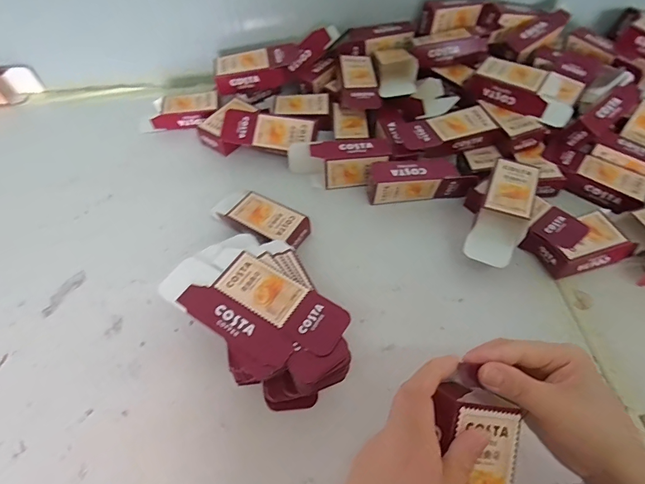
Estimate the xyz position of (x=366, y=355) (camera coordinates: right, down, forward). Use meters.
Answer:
(0.049, 0.126, 0.438)

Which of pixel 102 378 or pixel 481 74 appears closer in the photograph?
pixel 102 378

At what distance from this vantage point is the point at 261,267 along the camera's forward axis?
16.62 inches

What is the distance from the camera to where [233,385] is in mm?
418

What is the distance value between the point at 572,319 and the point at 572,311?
1.0 centimetres

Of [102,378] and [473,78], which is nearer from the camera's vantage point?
[102,378]

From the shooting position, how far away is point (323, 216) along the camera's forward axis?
542mm

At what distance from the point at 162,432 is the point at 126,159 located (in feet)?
1.40

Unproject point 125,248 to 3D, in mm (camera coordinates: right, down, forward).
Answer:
(-261, 9, 524)

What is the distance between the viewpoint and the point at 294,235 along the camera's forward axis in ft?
1.66

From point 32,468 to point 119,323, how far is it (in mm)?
152

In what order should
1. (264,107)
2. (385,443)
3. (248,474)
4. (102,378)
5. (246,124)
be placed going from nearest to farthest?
1. (385,443)
2. (248,474)
3. (102,378)
4. (246,124)
5. (264,107)

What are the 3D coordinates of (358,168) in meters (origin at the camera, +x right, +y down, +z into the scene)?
(0.051, -0.105, 0.565)

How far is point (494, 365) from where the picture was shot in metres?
0.27

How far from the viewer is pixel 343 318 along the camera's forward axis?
1.263 ft

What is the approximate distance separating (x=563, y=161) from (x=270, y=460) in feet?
1.78

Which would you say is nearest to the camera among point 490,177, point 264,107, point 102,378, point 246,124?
point 102,378

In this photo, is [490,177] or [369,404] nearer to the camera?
[369,404]

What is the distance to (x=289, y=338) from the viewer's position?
375 millimetres

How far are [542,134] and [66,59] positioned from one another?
798mm

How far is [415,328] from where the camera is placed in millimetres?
458

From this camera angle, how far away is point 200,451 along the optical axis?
1.261 ft

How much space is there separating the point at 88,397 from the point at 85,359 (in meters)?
0.04
